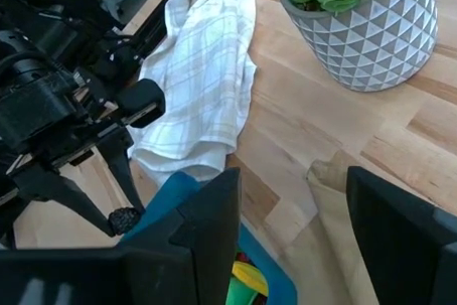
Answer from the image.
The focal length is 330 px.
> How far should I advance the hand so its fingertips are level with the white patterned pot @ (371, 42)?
19.8cm.
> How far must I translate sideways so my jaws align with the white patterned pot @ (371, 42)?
Best guess: 8.1cm to the right.
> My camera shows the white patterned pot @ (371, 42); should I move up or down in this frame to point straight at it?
Up in the wrist-cam view.
